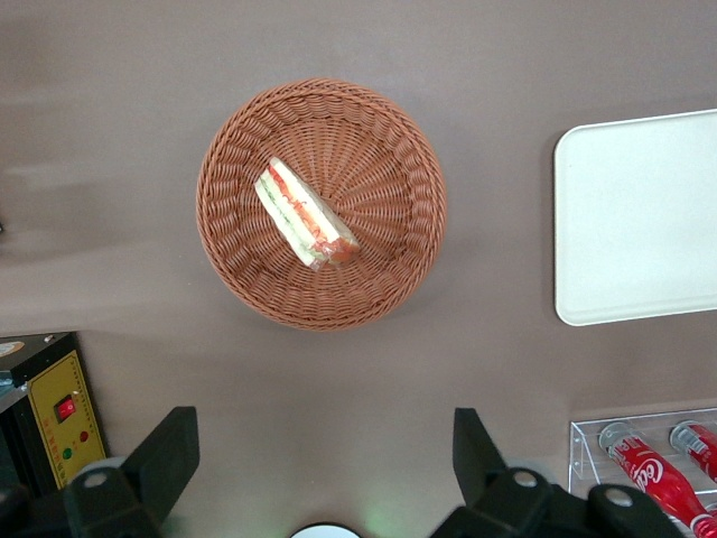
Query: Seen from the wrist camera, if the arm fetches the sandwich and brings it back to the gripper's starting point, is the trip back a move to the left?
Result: no
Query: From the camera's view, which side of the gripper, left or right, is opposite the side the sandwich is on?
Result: right
